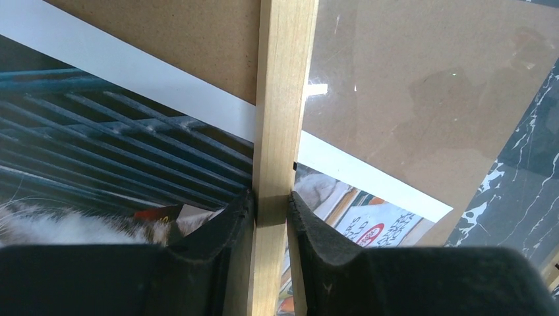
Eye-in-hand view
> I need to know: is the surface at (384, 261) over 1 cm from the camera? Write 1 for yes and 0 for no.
1
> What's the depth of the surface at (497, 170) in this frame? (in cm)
About 19.5 cm from the camera.
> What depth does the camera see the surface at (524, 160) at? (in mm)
Roughly 198 mm from the viewpoint.
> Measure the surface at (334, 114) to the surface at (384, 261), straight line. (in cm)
Just about 11.1 cm.
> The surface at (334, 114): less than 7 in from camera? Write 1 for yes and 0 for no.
1
